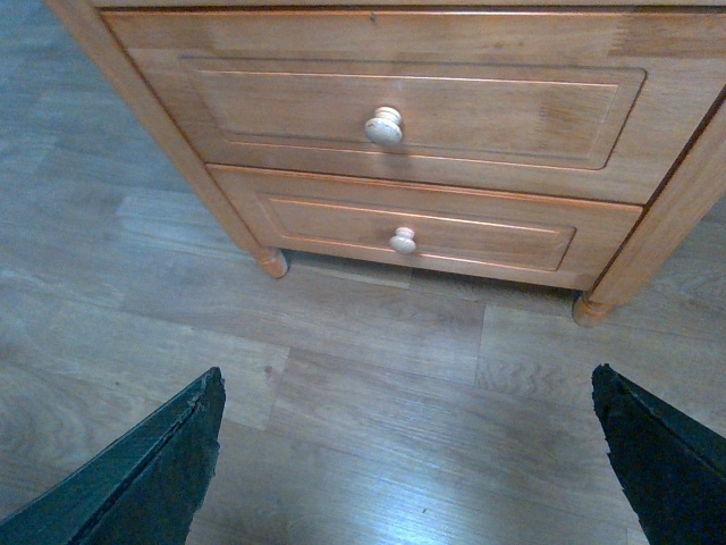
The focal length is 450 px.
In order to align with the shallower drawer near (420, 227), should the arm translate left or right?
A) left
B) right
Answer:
B
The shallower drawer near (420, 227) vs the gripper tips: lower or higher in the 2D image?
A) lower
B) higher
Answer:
B
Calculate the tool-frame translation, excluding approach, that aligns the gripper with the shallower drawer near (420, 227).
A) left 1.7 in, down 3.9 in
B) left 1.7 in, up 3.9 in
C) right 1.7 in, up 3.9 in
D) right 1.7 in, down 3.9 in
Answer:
D
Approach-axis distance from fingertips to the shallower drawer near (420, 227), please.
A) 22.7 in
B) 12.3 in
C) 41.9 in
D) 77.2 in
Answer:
B
